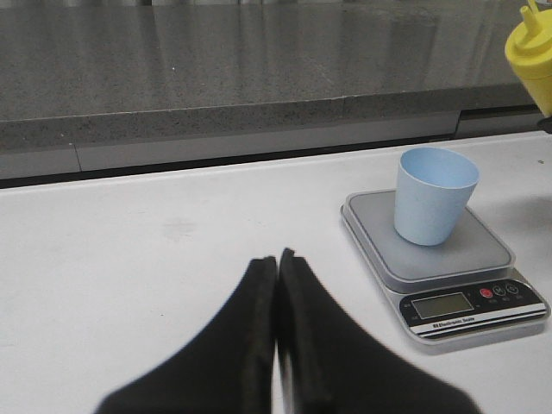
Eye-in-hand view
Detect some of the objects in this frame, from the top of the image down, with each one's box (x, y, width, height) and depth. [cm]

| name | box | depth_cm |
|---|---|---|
| light blue cup | [394, 147, 86, 99] | 38.6 |
| digital kitchen scale | [342, 191, 208, 154] | 41.9 |

